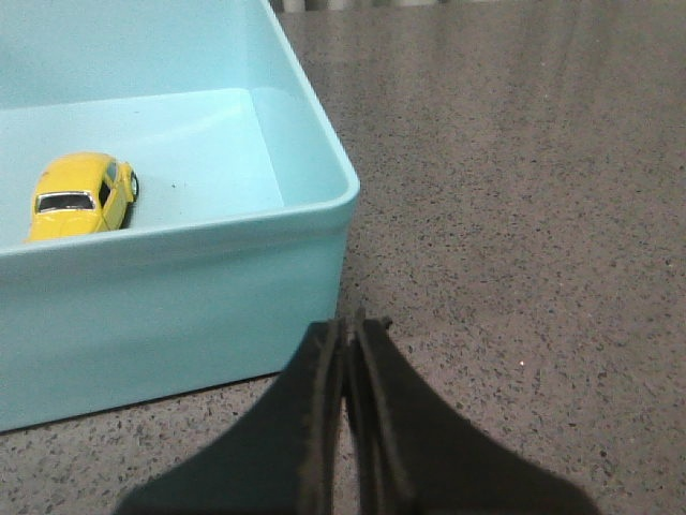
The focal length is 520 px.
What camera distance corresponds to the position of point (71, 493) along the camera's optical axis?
205mm

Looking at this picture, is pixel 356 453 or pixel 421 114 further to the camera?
pixel 421 114

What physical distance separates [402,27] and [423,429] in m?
0.596

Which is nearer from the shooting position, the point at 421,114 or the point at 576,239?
the point at 576,239

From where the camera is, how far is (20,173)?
1.189 ft

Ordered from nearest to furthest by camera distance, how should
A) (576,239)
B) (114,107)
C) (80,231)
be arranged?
(80,231) → (576,239) → (114,107)

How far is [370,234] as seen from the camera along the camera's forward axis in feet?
1.071

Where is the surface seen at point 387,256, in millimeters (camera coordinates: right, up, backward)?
(26, -14, -311)

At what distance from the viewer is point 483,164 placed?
1.274ft

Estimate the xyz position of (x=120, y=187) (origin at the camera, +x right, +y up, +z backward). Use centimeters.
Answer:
(-13.3, 2.8, -31.5)

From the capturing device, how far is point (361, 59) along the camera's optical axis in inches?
21.04

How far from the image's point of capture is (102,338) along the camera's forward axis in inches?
7.73

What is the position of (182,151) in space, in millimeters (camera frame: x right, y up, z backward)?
(-117, 60, -384)

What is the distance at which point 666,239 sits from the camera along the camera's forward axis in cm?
32.5

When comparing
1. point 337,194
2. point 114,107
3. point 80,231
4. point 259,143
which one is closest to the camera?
point 337,194

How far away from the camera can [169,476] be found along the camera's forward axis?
0.061 metres

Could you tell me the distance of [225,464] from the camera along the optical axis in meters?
0.064

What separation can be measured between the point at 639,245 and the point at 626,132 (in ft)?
0.474

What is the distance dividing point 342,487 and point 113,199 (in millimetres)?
199

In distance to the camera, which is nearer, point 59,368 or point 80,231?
point 59,368

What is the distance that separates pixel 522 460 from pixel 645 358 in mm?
231

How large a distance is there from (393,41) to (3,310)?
49.2 centimetres

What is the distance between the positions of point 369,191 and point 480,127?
5.19 inches
